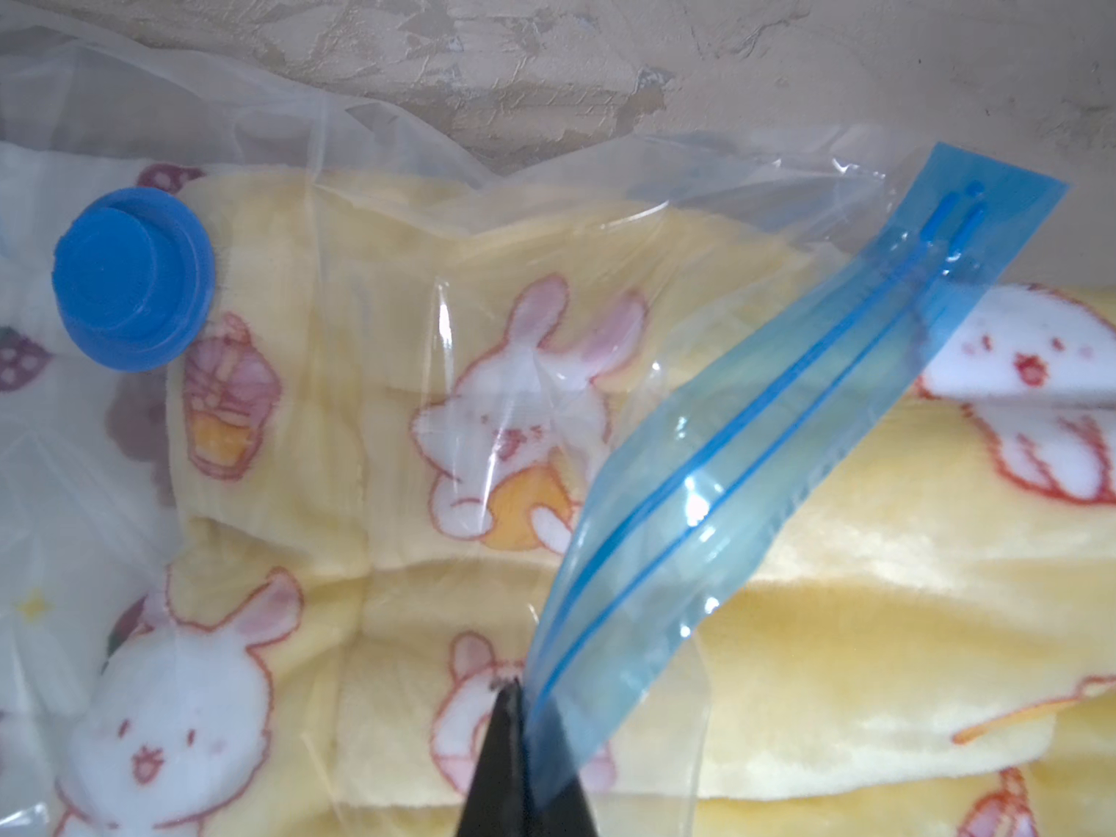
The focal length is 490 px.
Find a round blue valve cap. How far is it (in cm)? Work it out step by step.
Pixel: (130, 279)
Edge pixels: (73, 341), (196, 217)
Size in pixels = sqrt((196 - 73)^2 + (341 - 217)^2) = 175 px
Actual size ≈ 6.2 cm
Depth = focal length * actual size / size in pixels = 490 * 6.2 / 175 = 17.4 cm
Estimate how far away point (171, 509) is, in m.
0.20
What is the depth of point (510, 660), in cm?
16.4
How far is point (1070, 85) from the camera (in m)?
0.33
